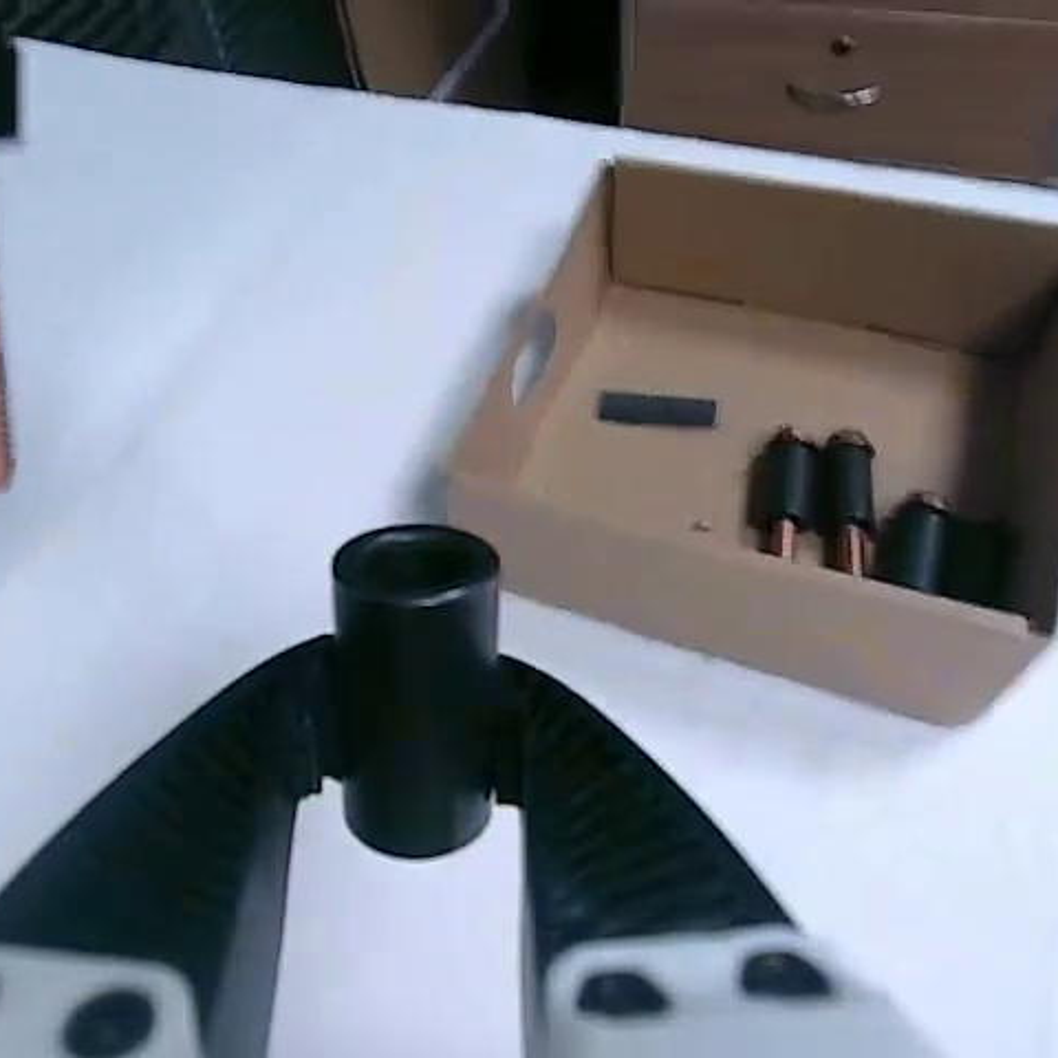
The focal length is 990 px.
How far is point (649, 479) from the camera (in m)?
0.418
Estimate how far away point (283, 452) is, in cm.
45.5
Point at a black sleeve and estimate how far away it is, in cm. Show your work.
Pixel: (413, 664)
Edge pixels: (398, 528), (423, 857)
Apparent size = sqrt((423 - 398)^2 + (857 - 528)^2) = 330 px
Actual size: about 4.6 cm
Distance = focal length * actual size / apparent size = 990 * 4.6 / 330 = 13.8 cm
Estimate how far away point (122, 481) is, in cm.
45.6
